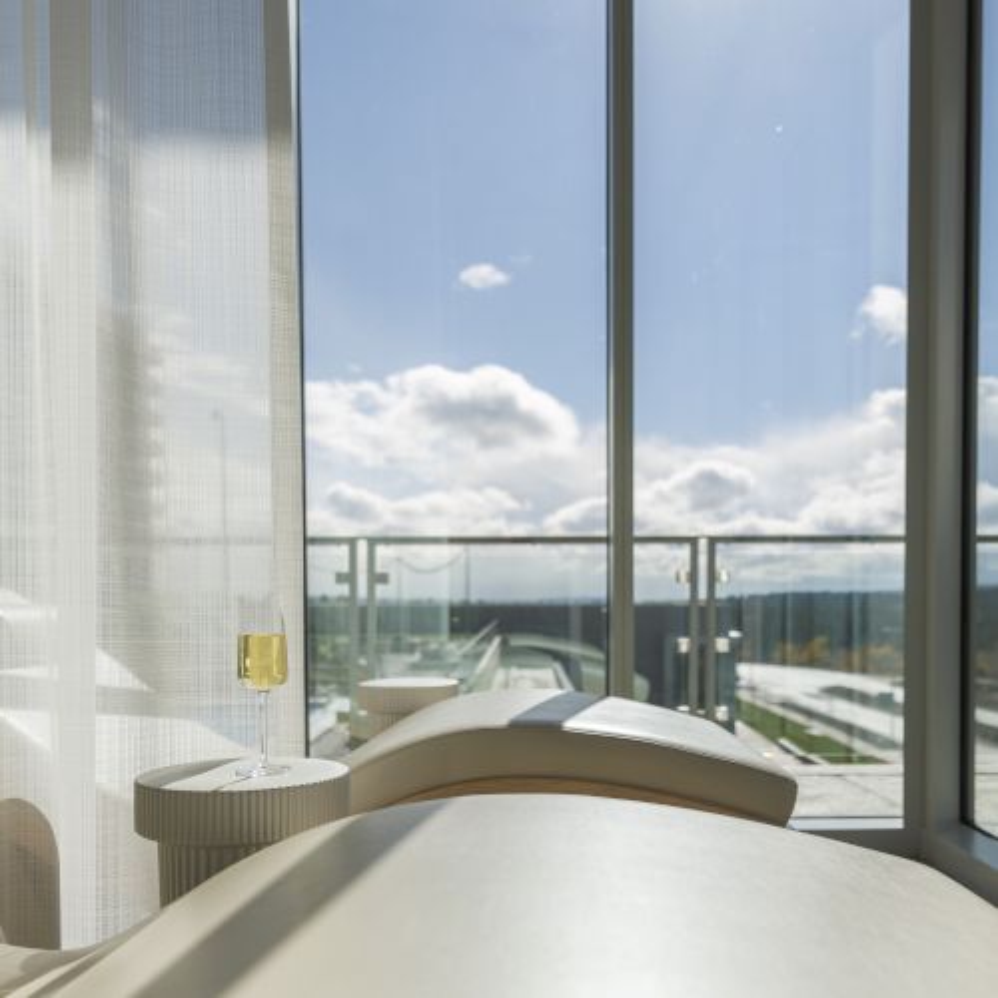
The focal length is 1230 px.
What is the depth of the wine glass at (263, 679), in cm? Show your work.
Edges: (262, 631), (262, 778)
Actual size ~ 24.4 cm
Size in the image = 778 - 631 = 147 px
Depth = focal length * actual size / size in the image = 1230 * 24.4 / 147 = 204.2 cm
